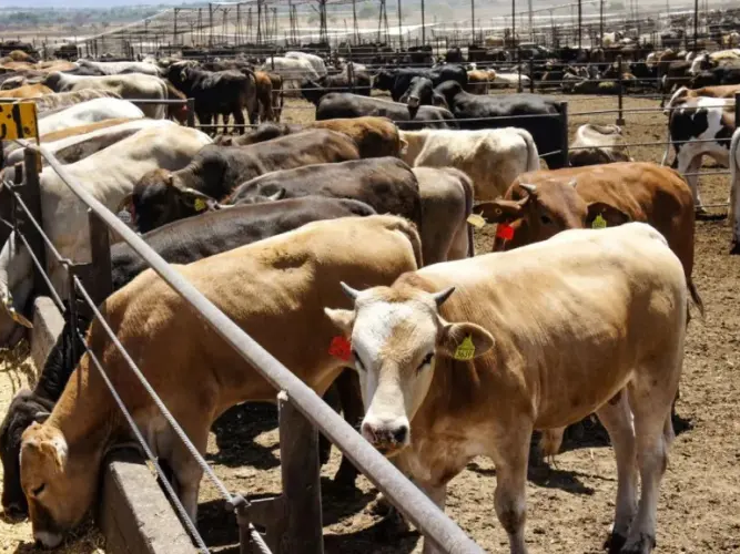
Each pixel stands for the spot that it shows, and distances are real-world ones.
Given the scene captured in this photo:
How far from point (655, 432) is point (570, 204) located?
3.15 m

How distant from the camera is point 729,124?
15.9m

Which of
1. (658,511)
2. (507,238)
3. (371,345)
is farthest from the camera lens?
(507,238)

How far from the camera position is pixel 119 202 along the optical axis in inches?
382

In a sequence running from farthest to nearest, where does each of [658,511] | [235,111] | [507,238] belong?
[235,111], [507,238], [658,511]

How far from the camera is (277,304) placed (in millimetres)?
5398

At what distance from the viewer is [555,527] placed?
231 inches

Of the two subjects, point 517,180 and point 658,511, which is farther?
point 517,180

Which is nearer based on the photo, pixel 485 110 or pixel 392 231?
pixel 392 231

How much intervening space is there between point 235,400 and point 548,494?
2012 mm

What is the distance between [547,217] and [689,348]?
1792 millimetres

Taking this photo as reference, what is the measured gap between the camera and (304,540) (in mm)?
2875

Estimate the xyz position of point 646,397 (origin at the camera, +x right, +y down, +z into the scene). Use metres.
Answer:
(1.34, 0.59, 5.55)

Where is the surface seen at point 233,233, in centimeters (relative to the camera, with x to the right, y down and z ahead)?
(-80, -26, 659)

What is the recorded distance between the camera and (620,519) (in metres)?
5.64

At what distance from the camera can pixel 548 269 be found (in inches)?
207

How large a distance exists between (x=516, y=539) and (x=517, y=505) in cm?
17

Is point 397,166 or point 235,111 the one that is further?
point 235,111

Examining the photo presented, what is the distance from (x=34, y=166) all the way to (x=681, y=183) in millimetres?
5169

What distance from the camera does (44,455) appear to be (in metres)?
4.72

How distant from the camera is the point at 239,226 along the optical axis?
662 cm

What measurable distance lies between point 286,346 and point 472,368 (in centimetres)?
110

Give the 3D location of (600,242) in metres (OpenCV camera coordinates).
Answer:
(1.13, -0.17, 5.59)
